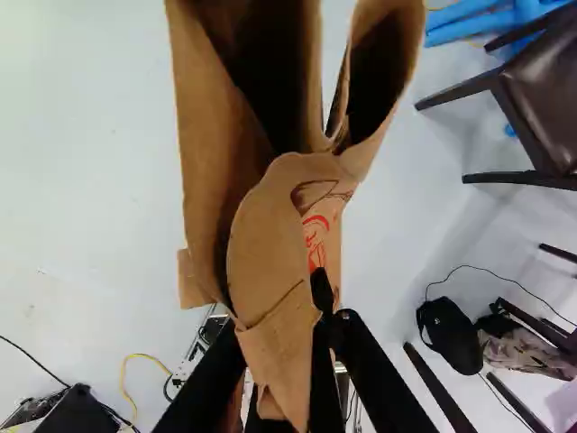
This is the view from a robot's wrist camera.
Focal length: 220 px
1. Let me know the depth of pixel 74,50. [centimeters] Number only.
80.5
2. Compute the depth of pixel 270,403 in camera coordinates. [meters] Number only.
0.084
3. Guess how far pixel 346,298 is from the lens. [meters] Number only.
1.153
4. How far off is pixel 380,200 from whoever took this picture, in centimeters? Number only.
103.8
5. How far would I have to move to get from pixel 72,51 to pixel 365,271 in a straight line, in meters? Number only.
1.582
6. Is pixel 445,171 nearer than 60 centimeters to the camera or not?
No.
